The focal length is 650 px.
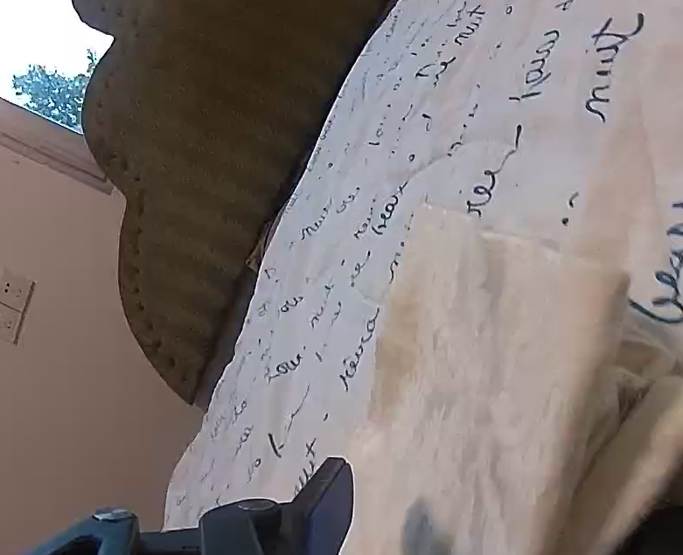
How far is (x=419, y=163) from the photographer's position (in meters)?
0.377

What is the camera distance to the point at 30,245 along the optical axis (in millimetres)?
1541

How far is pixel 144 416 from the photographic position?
163.7 cm

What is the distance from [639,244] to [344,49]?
149.8 centimetres

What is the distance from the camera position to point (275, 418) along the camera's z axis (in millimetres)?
427

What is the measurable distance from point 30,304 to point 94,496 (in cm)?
54.6

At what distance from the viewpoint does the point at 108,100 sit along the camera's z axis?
4.825 ft

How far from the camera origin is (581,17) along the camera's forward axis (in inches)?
9.60

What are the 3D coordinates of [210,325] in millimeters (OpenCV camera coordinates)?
(-325, 114, 1589)

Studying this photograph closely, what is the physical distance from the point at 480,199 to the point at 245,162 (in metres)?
1.338

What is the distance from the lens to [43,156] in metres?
1.528

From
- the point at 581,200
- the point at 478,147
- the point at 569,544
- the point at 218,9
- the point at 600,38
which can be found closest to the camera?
the point at 569,544

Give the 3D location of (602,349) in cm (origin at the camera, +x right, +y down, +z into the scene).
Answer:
(4.0, 1.1, 9.4)

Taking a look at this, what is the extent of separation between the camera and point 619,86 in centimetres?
19.0

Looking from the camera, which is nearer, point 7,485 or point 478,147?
point 478,147

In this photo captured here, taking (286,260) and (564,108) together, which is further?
(286,260)

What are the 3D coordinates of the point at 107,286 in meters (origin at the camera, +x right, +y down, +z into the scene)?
(-0.594, 0.015, 1.578)

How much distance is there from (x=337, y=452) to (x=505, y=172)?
0.143 metres

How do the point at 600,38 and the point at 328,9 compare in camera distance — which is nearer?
the point at 600,38

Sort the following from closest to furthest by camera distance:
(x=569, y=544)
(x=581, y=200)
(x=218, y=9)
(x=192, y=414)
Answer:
1. (x=569, y=544)
2. (x=581, y=200)
3. (x=218, y=9)
4. (x=192, y=414)

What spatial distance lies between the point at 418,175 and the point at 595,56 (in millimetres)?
159

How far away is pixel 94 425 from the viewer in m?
1.621

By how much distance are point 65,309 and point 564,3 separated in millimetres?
1548
